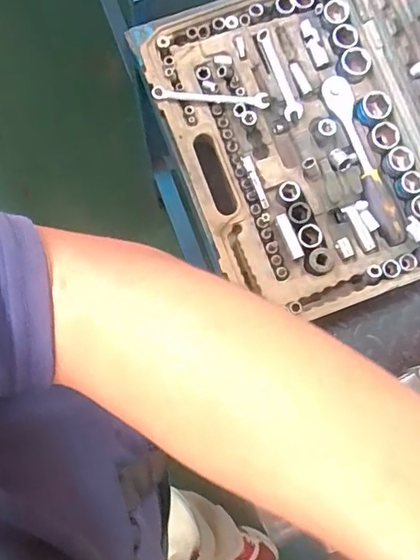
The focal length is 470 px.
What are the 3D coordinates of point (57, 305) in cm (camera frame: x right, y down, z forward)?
(-5.8, 1.0, 17.8)

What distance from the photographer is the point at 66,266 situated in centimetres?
18.7

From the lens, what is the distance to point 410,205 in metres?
0.689

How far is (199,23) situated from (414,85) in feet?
1.060

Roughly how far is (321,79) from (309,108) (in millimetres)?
51

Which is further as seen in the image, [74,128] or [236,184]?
[74,128]

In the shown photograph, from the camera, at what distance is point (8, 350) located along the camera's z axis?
173 mm

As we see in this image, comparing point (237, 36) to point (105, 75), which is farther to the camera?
point (105, 75)

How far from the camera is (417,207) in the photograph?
687 millimetres

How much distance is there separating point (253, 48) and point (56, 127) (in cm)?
90.9

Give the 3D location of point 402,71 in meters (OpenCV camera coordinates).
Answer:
(0.277, -0.300, 0.716)

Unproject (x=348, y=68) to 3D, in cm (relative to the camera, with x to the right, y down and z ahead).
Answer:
(20.1, -30.7, 71.9)

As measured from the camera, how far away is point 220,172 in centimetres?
69.1

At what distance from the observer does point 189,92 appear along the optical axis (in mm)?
687

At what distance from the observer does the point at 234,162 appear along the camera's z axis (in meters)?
0.685

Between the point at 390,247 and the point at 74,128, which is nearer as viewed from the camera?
the point at 390,247

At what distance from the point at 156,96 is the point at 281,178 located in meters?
0.208

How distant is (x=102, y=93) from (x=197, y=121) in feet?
2.676

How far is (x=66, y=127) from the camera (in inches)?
56.30

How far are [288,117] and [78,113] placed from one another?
913mm

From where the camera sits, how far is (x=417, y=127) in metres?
0.706
